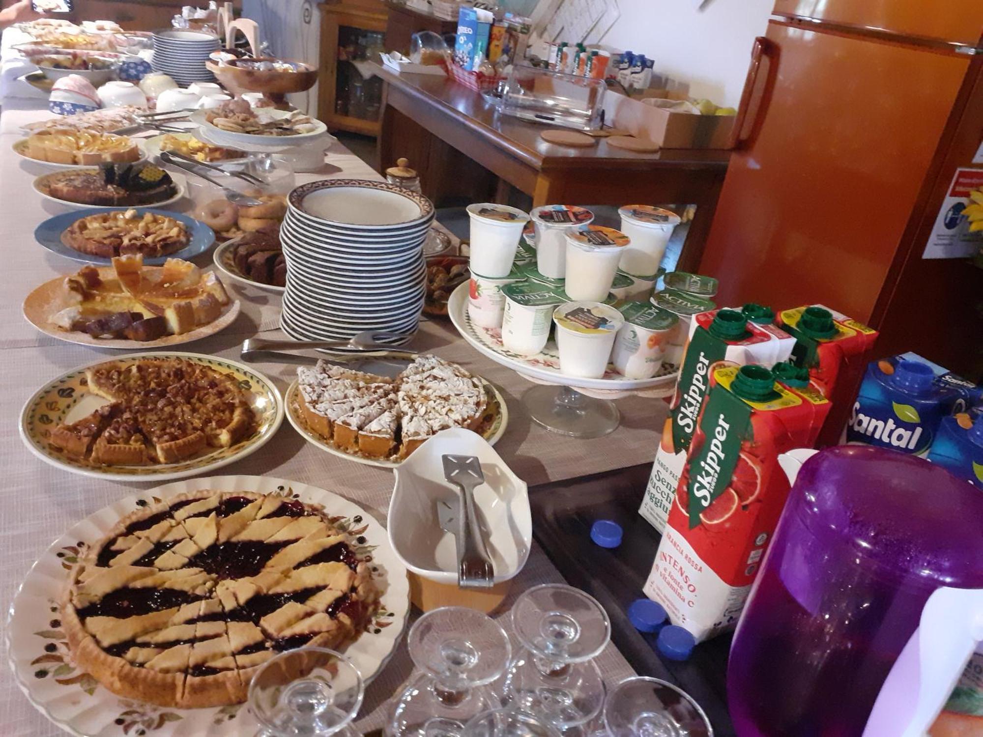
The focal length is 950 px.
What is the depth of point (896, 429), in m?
1.017
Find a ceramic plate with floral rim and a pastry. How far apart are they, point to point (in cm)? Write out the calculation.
Ceramic plate with floral rim: pixel (83, 402), depth ~ 108.5 cm
Pastry: pixel (211, 596), depth ~ 86.0 cm
Difference in the image plane ~ 27.0 cm
Depth difference = 108.5 - 86.0 = 22.5 cm
Total distance = sqrt(difference in the image plane**2 + depth difference**2) = sqrt(27.0**2 + 22.5**2) = 35.1 cm
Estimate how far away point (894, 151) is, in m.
1.739
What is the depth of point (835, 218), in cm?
188.1
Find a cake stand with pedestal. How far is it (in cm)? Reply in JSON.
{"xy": [557, 385], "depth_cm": 129.5}
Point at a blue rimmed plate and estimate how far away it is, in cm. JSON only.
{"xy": [66, 221], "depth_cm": 151.8}
